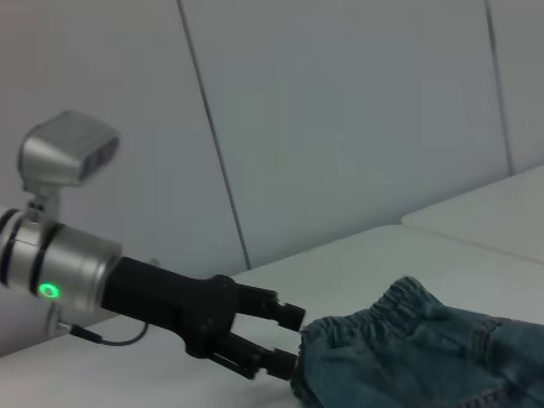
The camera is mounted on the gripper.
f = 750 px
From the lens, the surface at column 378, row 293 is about 0.73 m away.
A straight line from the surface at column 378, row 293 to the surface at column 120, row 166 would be 0.32 m long.
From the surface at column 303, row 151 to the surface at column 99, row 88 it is 0.25 m.
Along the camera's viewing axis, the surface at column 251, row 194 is 0.89 m out.
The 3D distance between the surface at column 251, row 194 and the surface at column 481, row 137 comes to 0.32 m.
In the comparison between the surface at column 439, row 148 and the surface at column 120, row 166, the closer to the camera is the surface at column 120, row 166.
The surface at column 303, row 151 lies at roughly 0.90 m from the camera.
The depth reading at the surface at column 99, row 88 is 0.80 m.
